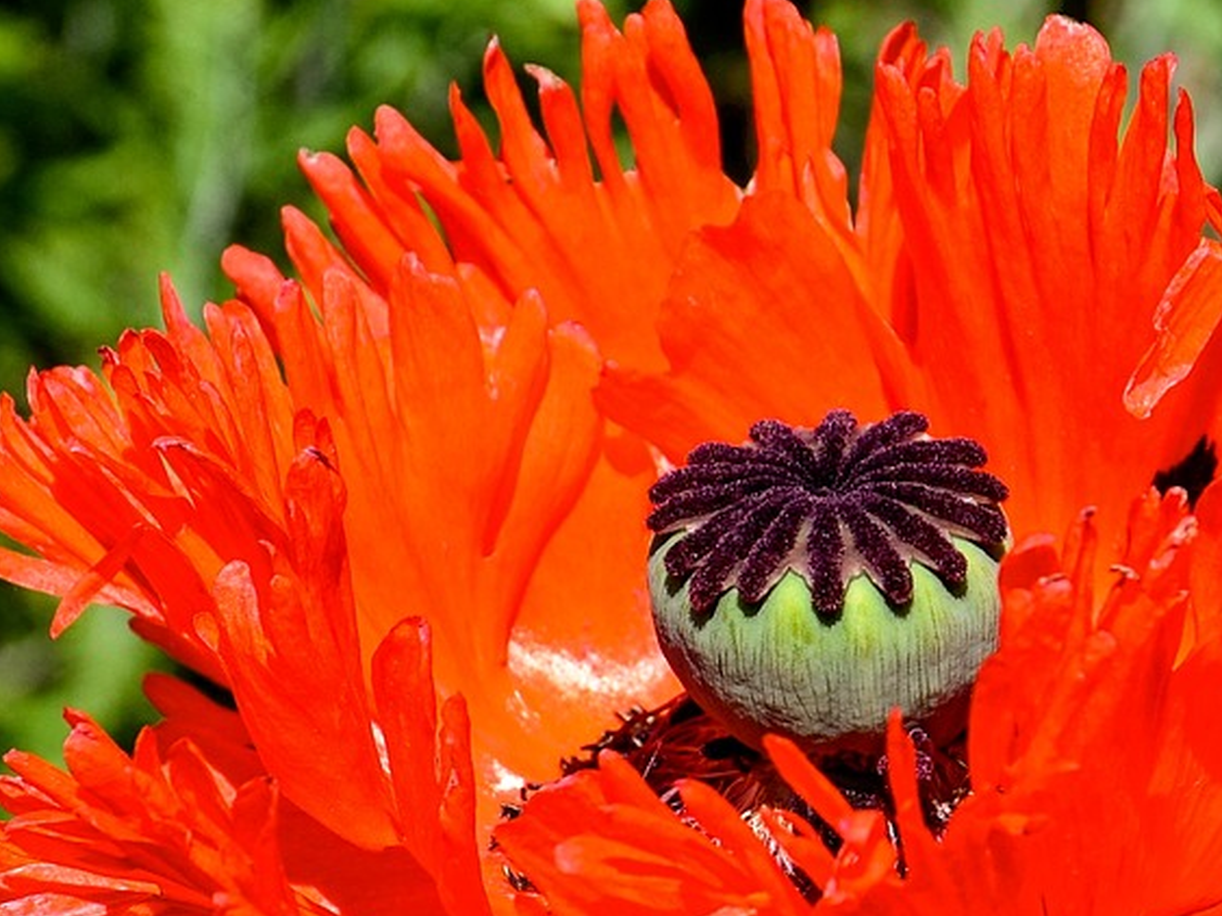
Width-wise, the green seed pod at [828, 576] comes in at 2.6 cm.
The distance between the lens and the wilting poppy flower at [823, 554] is 31.4 cm.
